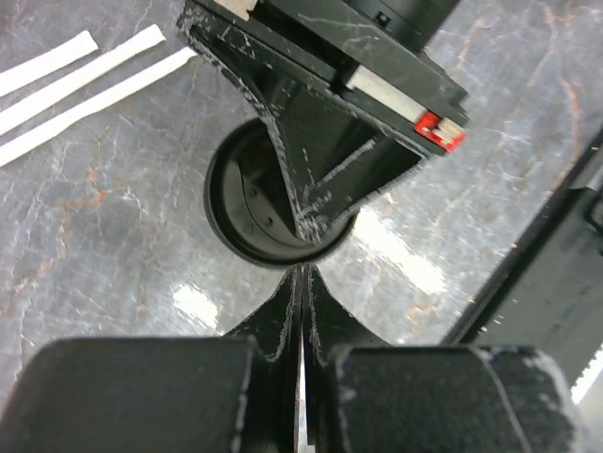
**Question:** So how far away from us is the surface at x=242, y=51 in this picture? Measure in cm. Round it.
**Answer:** 11 cm.

**Question:** From the camera, how far is the surface at x=120, y=70? Measure in cm. Round it.
**Answer:** 27 cm.

**Question:** depth from camera for the surface at x=46, y=88
Measure in cm. Round it.
**Answer:** 27 cm.

